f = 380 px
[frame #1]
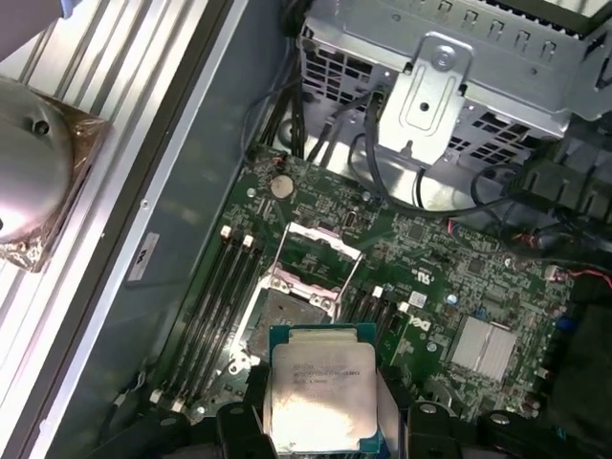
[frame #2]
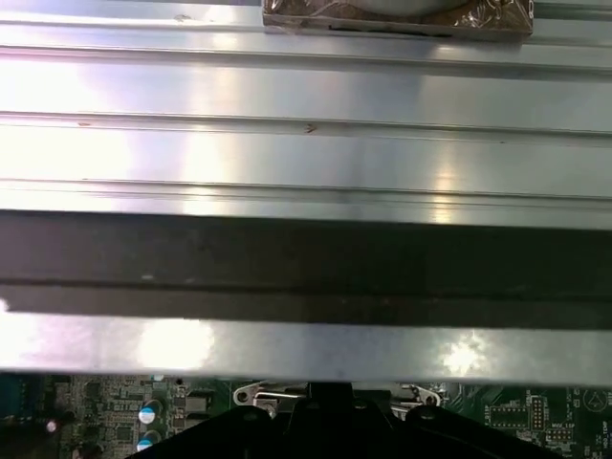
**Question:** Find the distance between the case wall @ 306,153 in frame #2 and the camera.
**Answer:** Its depth is about 0.228 m.

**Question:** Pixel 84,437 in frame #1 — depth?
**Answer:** Close to 0.246 m.

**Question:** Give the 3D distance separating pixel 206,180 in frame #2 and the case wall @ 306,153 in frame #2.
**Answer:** They're about 0.062 m apart.

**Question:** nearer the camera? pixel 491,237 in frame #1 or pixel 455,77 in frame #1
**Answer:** Going with pixel 455,77 in frame #1.

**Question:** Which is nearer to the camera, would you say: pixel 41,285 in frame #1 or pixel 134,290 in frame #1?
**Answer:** Closer: pixel 134,290 in frame #1

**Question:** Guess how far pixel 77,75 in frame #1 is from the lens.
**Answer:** The camera is 0.371 m from pixel 77,75 in frame #1.

